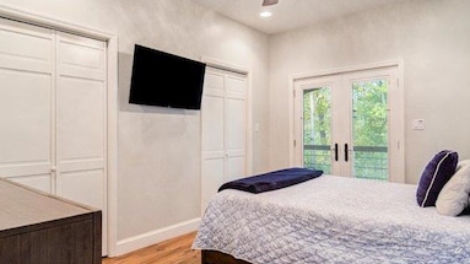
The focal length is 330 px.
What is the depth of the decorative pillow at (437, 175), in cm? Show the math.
Edges: (452, 150), (418, 205)
Physical size ≈ 42.5 cm
Size in pixels = sqrt((452 - 418)^2 + (205 - 150)^2) = 65 px
Distance = focal length * physical size / size in pixels = 330 * 42.5 / 65 = 215.8 cm
